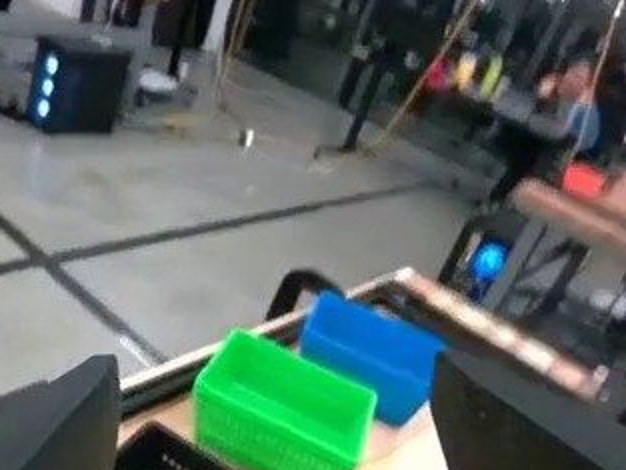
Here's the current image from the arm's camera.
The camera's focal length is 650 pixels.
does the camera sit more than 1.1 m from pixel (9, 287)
Yes.

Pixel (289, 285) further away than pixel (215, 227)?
No.

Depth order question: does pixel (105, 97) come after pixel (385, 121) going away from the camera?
No.

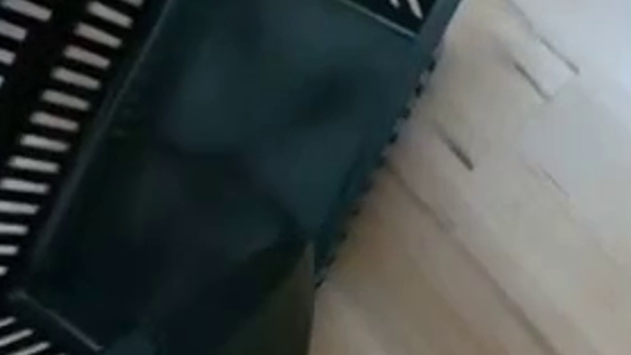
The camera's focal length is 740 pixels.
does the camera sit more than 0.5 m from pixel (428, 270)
No.

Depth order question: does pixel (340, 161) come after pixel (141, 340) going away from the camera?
Yes.

